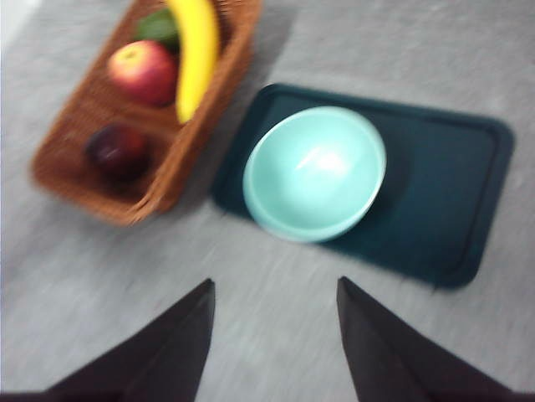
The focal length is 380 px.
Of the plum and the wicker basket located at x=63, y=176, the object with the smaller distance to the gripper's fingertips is the plum.
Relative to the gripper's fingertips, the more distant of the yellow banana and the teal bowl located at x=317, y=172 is the yellow banana.
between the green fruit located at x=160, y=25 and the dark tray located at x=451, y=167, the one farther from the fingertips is the green fruit.
